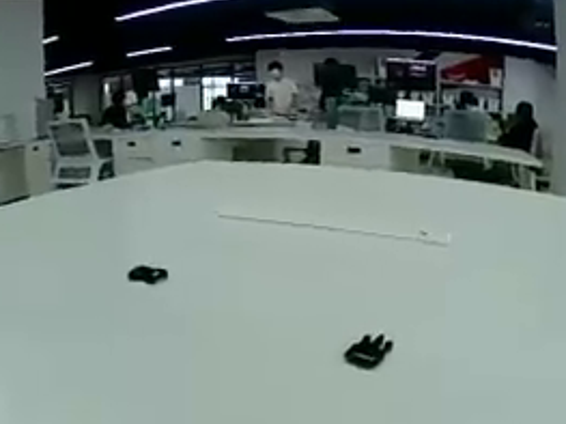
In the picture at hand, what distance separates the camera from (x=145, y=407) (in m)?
0.195

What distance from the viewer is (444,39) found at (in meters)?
5.117

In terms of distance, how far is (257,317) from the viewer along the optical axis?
0.301 metres

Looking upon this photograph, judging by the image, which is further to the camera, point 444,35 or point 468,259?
point 444,35

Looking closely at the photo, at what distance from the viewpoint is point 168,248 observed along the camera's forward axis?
458mm

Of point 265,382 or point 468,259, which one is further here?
point 468,259

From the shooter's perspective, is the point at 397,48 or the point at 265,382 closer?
the point at 265,382

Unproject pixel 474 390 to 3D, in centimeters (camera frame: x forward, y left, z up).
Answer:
(21.6, -10.6, -9.1)

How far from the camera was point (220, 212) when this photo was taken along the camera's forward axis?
0.632 metres

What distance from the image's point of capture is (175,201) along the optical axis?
2.355 ft

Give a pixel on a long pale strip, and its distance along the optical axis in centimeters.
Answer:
[332,227], 54.8 centimeters

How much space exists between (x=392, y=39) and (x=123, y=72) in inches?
135.65

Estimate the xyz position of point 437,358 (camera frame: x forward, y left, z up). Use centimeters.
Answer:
(25.1, -9.4, -8.4)

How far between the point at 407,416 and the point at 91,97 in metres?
6.197

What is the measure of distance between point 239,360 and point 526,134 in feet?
13.843

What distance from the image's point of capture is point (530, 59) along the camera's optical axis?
4764mm

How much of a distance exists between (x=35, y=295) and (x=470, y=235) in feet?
1.611

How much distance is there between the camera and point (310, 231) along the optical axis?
0.536 m
